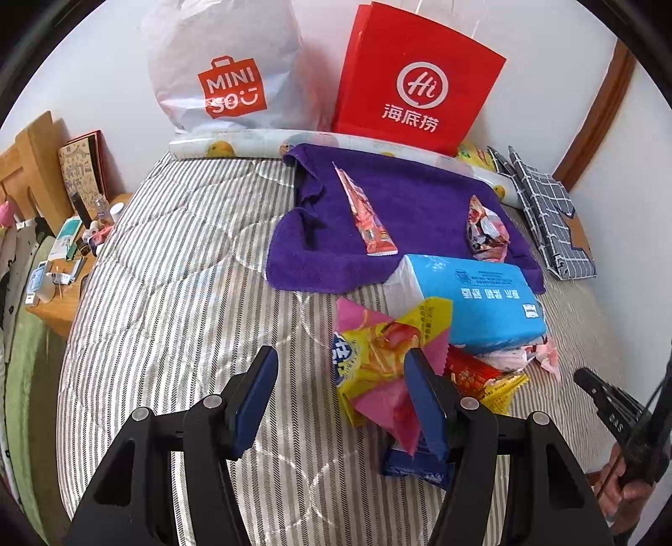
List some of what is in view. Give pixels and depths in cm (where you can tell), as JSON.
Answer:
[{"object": "white plastic bag", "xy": [227, 67]}, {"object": "wooden bedside table", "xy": [63, 269]}, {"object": "crumpled pink packet", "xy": [485, 229], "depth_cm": 26.3}, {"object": "red paper bag", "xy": [416, 80], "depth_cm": 29.3}, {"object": "blue tissue pack", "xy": [483, 303], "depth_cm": 19.5}, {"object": "long red stick packet", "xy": [366, 214], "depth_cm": 27.6}]

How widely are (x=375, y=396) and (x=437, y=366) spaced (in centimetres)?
4.3

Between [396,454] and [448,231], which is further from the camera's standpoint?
[448,231]

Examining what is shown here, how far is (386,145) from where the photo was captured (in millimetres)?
348

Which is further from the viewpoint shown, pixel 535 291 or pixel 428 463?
pixel 535 291

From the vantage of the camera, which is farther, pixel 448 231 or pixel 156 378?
pixel 448 231

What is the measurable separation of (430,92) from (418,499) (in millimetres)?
511

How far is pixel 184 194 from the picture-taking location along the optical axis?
0.904 feet

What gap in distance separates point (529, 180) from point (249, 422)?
565 mm

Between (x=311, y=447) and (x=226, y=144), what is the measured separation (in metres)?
0.375

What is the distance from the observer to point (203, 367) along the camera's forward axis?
177 mm

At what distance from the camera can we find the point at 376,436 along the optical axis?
175 millimetres

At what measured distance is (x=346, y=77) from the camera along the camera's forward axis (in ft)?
1.016

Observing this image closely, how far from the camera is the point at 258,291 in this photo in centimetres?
22.7

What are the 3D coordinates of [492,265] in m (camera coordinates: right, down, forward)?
(0.151, -0.021, 0.227)

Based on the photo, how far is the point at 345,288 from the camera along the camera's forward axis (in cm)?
23.3

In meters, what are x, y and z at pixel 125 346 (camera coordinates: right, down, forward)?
(-0.190, 0.053, 0.163)

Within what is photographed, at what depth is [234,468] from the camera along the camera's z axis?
14.0cm
